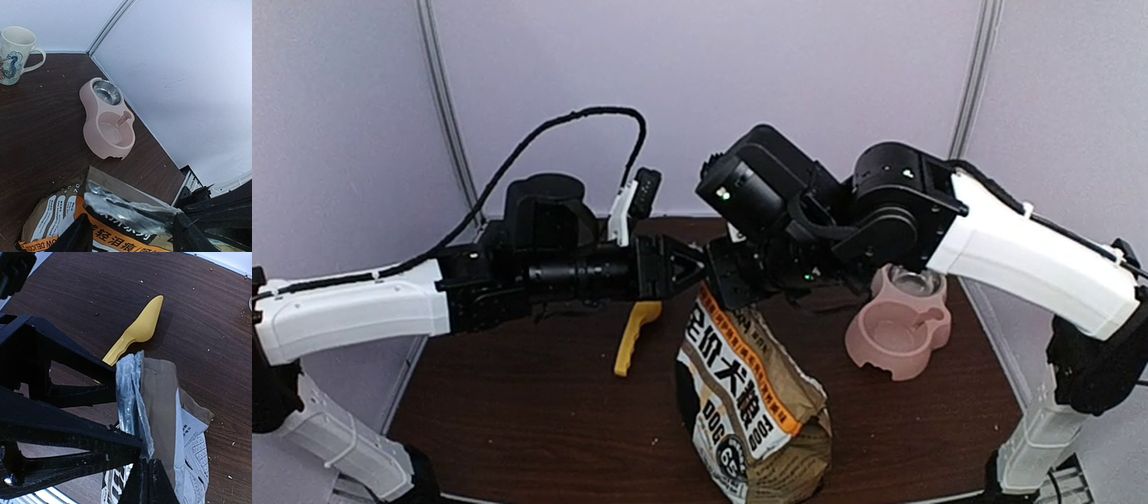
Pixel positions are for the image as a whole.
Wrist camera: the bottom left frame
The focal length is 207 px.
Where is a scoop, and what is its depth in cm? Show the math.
Location: (138, 327)
Edge pixels: (129, 325), (147, 340)
Size in the image = sqrt((147 - 129)**2 + (340 - 325)**2) = 23 px
True size ~ 4.7 cm
Depth = focal length * true size / size in the image = 207 * 4.7 / 23 = 42.3 cm
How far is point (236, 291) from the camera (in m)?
0.512
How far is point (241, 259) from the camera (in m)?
0.525
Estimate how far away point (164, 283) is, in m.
0.523
